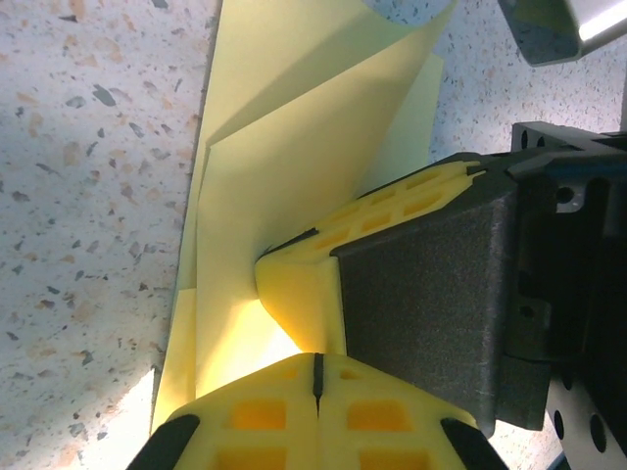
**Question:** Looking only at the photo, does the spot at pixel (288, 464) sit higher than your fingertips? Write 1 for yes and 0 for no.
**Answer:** 0

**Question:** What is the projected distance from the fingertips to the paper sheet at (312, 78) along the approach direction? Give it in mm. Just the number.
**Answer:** 59

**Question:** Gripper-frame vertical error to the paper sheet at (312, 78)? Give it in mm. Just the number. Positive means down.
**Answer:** -62

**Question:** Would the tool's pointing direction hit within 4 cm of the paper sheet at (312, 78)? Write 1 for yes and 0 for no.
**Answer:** 0

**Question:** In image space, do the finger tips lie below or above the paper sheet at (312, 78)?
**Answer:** below

